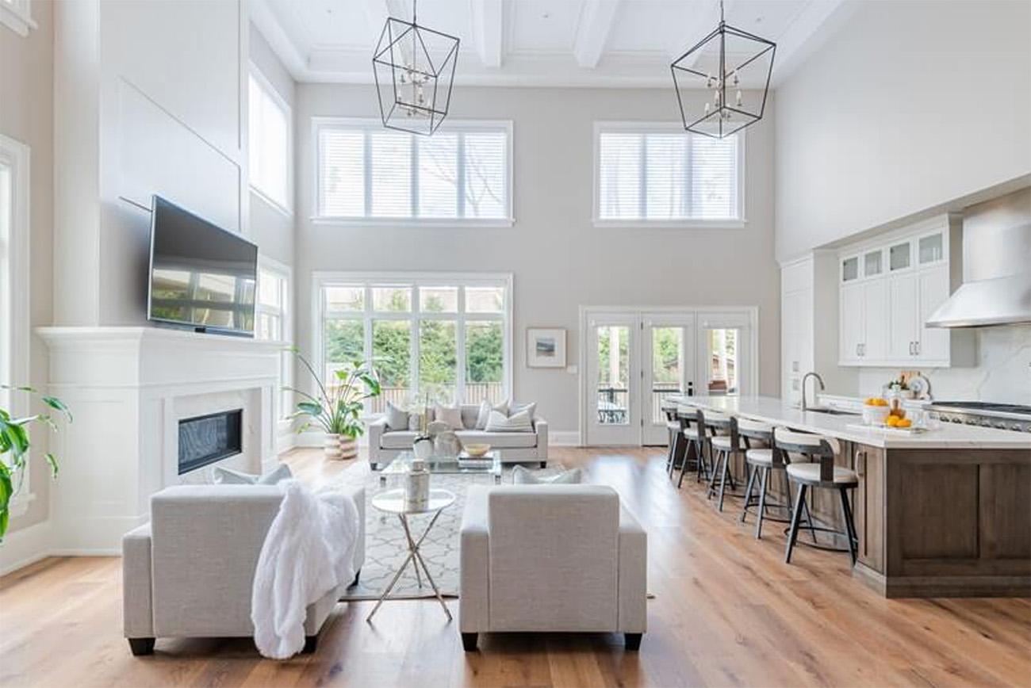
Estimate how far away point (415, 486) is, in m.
2.932
